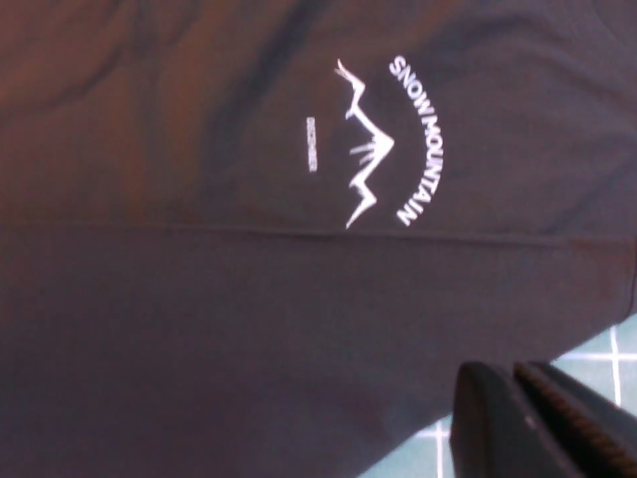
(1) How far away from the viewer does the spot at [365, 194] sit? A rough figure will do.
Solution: Around 31 cm.
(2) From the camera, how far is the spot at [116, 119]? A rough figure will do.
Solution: Its depth is about 30 cm.
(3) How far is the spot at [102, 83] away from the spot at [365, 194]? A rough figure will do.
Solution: ~14 cm
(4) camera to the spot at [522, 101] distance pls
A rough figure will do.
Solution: Estimated at 34 cm.
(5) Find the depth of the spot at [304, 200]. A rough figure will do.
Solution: 31 cm, roughly.
